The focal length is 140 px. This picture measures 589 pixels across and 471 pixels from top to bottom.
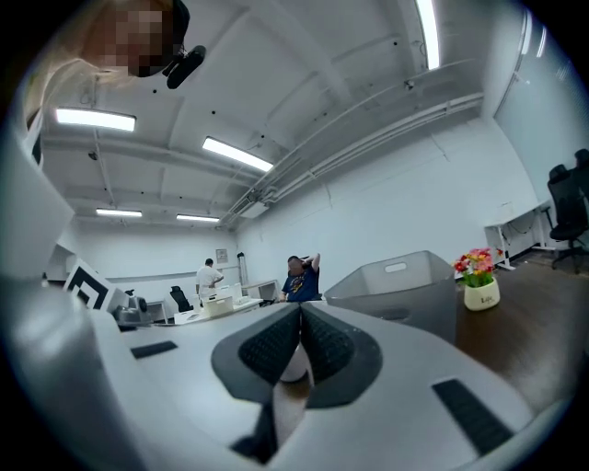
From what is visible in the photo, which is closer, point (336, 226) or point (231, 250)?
point (336, 226)

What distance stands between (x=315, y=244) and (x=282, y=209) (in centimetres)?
141.7

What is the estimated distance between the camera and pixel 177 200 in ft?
9.737

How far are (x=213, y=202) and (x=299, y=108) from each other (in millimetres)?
3424

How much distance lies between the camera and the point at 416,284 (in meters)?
0.372

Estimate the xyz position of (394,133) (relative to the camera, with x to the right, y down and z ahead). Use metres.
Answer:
(1.551, -1.707, 1.763)

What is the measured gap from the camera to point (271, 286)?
12.915ft

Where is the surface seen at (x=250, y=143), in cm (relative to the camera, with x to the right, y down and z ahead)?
(-105.7, -190.1, 245.3)

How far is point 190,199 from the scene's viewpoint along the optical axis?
3.248 metres

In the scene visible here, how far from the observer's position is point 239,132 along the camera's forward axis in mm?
2149

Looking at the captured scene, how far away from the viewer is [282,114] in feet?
6.846

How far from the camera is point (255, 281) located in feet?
14.953

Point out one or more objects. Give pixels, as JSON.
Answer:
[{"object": "white cup", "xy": [293, 361]}]

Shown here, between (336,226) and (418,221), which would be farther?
(336,226)

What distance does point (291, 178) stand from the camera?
10.951 ft

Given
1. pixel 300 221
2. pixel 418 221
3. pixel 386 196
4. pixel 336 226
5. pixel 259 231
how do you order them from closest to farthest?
pixel 418 221, pixel 386 196, pixel 336 226, pixel 300 221, pixel 259 231

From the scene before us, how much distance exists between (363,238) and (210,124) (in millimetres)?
3505

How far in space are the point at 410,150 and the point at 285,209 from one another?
10.433ft
